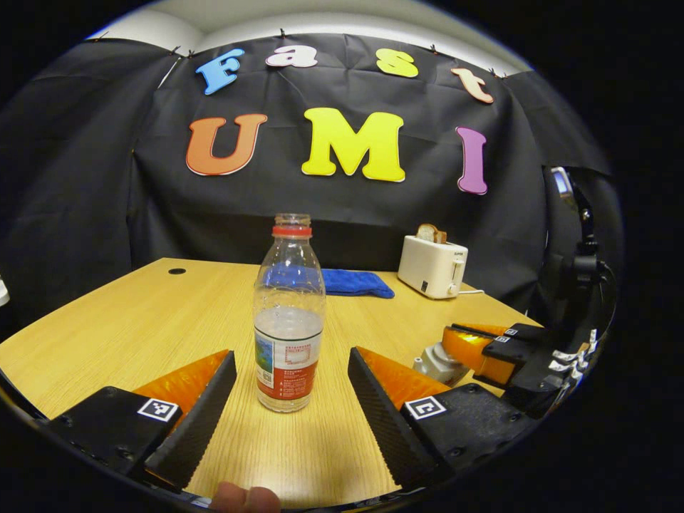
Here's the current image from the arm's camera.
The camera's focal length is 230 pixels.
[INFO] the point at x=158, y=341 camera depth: 22.4 cm
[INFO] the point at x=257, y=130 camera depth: 61.0 cm
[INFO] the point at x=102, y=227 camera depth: 44.8 cm
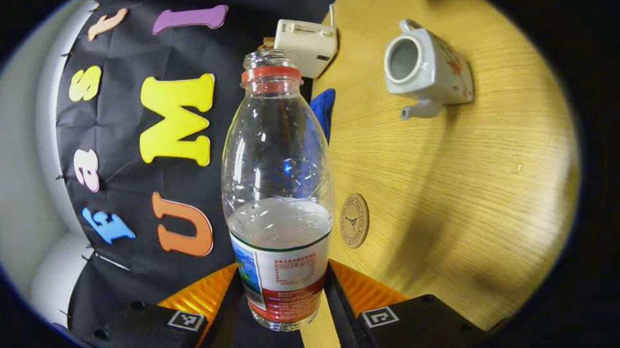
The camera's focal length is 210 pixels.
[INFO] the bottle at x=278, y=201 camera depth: 8.7 cm
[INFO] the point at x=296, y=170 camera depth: 8.9 cm
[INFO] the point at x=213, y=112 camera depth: 56.2 cm
